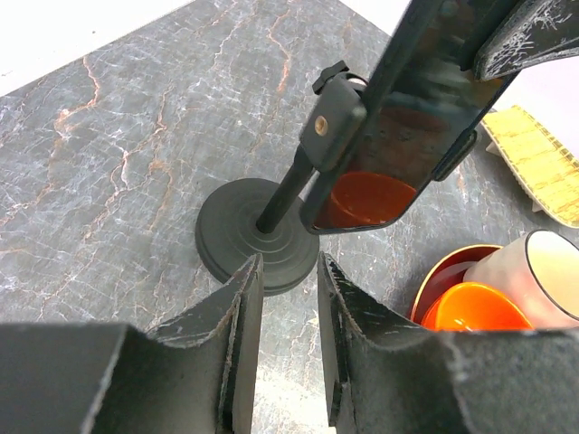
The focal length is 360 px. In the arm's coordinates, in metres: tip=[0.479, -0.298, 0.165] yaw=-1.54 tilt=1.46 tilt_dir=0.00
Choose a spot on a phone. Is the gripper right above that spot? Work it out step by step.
Phone: at (425, 99)
Where the gripper would land: (233, 345)
Error right in the picture ≈ 0.047 m
Error up in the picture ≈ 0.064 m
Picture right, in the arm's axes = (cos(yaw), sin(yaw)) = (cos(-1.54), sin(-1.54)) = (0.031, -1.000)
Picture up, in the arm's axes = (-sin(yaw), cos(yaw)) = (1.000, 0.031)
Move = error right × picture right + error up × picture up = 0.047 × (0.031, -1.000) + 0.064 × (1.000, 0.031) = (0.065, -0.045) m
Target = tip + move = (0.479, -0.298) + (0.065, -0.045) = (0.544, -0.343) m
Length of the move = √(0.065² + (-0.045)²) = 0.079 m
Lined up (within 0.02 m)? 0.079 ≥ 0.02, so no
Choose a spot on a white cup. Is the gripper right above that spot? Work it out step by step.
White cup: at (521, 279)
Where the gripper would land: (233, 345)
Error right in the picture ≈ 0.233 m
Error up in the picture ≈ 0.055 m
Picture right, in the arm's axes = (cos(yaw), sin(yaw)) = (cos(-1.54), sin(-1.54)) = (0.031, -1.000)
Picture up, in the arm's axes = (-sin(yaw), cos(yaw)) = (1.000, 0.031)
Move = error right × picture right + error up × picture up = 0.233 × (0.031, -1.000) + 0.055 × (1.000, 0.031) = (0.062, -0.231) m
Target = tip + move = (0.479, -0.298) + (0.062, -0.231) = (0.541, -0.529) m
Length of the move = √(0.062² + (-0.231)²) = 0.239 m
Lined up (within 0.02 m)? 0.239 ≥ 0.02, so no
